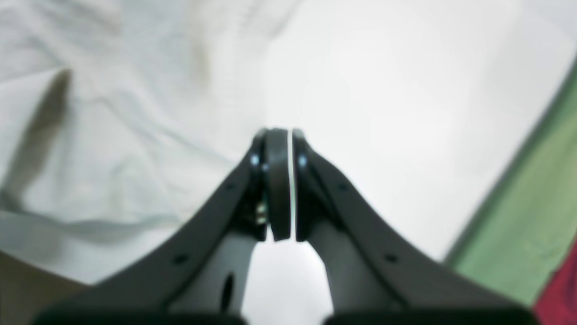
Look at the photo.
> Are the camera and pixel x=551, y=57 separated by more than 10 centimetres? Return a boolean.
true
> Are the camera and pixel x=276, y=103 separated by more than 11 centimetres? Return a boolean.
true
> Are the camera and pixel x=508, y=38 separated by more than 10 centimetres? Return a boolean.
true
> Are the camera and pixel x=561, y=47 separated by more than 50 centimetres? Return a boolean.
false
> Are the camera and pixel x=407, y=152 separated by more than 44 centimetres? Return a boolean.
false
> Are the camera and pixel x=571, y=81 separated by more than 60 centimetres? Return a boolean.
false
